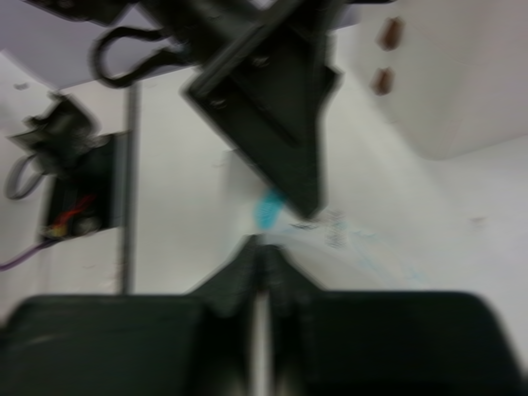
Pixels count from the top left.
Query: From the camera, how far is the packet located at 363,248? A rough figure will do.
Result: Roughly 146 millimeters.
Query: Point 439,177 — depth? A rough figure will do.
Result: It's roughly 434 millimeters from the lens.
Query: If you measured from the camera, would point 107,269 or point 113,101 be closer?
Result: Point 107,269 sits closer.
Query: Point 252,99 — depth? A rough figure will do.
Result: The depth is 162 millimeters.
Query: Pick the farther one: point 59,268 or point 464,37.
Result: It would be point 59,268.
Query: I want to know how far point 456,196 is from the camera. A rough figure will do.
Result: I'd say 414 millimeters.
